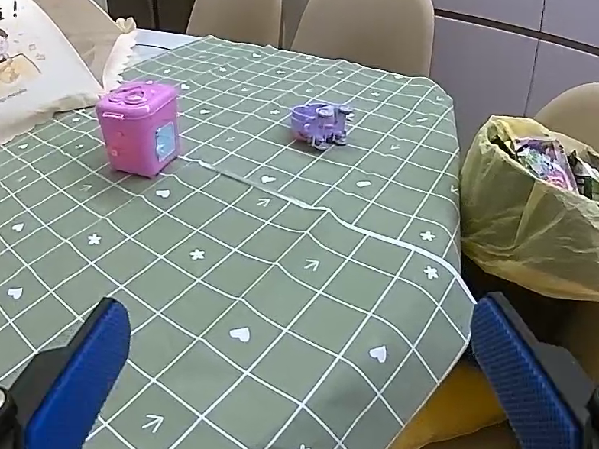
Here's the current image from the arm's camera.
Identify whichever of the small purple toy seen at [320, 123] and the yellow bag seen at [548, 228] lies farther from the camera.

the small purple toy

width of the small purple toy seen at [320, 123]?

~81 mm

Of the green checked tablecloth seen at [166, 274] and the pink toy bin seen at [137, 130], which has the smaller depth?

the green checked tablecloth

